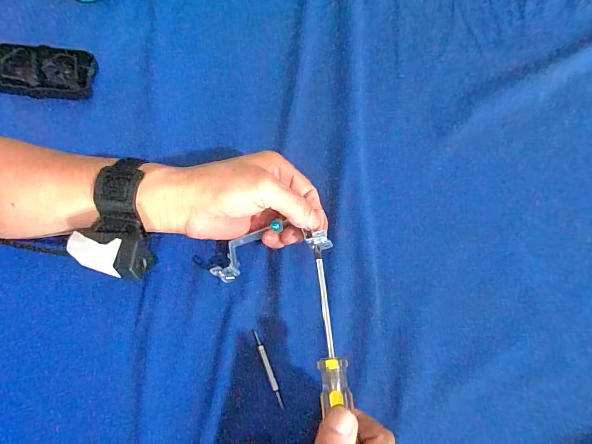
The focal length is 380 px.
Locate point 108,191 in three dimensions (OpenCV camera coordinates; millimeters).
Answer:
(-152, -24, 295)

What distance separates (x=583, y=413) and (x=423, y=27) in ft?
1.430

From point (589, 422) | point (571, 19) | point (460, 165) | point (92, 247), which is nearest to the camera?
point (92, 247)

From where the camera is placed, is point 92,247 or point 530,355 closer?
point 92,247

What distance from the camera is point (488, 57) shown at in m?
0.467

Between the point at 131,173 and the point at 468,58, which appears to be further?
the point at 468,58

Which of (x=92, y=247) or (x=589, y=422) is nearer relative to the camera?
(x=92, y=247)

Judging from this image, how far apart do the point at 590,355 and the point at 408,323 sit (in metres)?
0.158

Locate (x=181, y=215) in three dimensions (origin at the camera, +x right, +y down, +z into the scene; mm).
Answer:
(-95, -5, 304)

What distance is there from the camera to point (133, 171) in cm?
30.3

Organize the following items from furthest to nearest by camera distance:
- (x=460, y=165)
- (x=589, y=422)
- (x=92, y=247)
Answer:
(x=460, y=165), (x=589, y=422), (x=92, y=247)

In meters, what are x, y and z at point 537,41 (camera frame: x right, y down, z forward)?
(0.277, -0.207, 0.479)

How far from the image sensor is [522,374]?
354mm

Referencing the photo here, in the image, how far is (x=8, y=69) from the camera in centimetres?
38.0

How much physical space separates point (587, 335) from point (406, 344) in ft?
0.533

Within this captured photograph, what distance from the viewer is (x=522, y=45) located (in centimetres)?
47.6

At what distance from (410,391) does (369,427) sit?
0.106 m

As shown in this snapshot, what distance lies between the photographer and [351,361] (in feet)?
1.242

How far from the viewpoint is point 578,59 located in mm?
473

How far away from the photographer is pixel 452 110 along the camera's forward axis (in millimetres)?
451

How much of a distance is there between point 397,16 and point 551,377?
1.405 feet

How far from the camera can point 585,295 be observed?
1.258ft

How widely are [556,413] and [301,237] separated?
0.891ft
